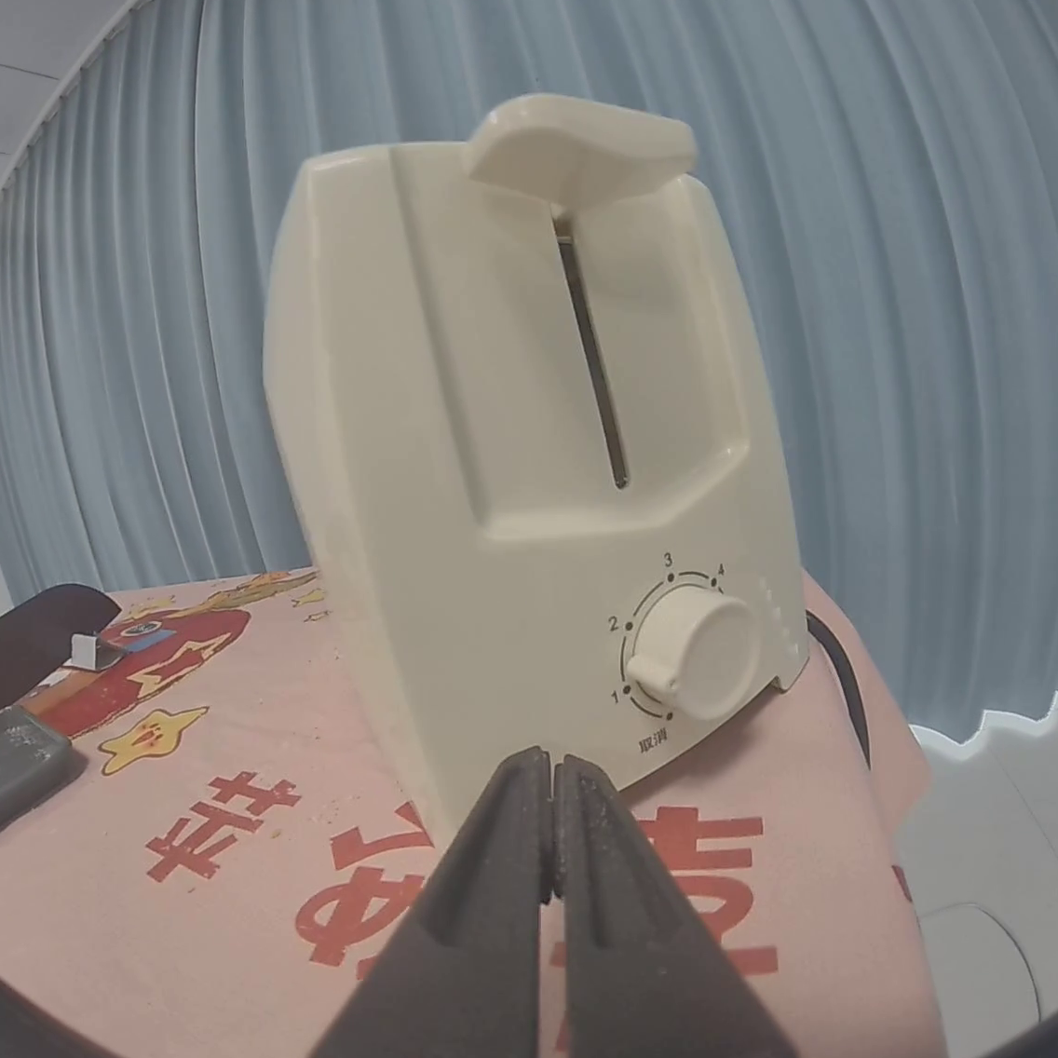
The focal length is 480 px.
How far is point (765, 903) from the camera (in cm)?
7.6
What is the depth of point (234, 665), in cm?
25.4
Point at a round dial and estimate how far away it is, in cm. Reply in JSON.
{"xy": [697, 647], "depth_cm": 9.4}
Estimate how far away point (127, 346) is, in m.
1.14
